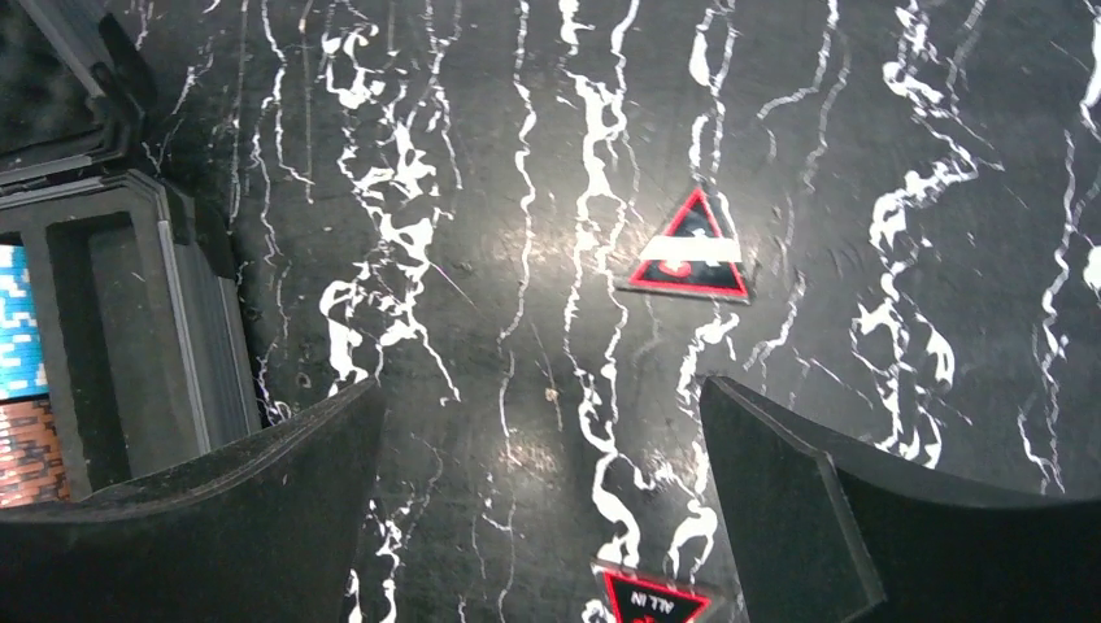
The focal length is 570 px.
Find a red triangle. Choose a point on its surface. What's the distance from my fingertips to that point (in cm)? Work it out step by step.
Where the fingertips would meet: pixel (544, 389), depth ≈ 14.9 cm
Red triangle: pixel (690, 258), depth ≈ 28.3 cm
Ahead = object depth − fingertip depth = 28.3 − 14.9 = 13.4 cm
Right of the fingertips ≈ 7.1 cm
Down from the fingertips ≈ -4.8 cm
Total distance = √(ahead² + right² + down²) = √(13.4² + 7.1² + (-4.8)²) = 15.9 cm
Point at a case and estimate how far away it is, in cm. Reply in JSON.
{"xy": [131, 265], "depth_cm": 27.2}
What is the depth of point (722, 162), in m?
0.289
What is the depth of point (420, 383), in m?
0.296
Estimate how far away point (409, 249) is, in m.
0.296
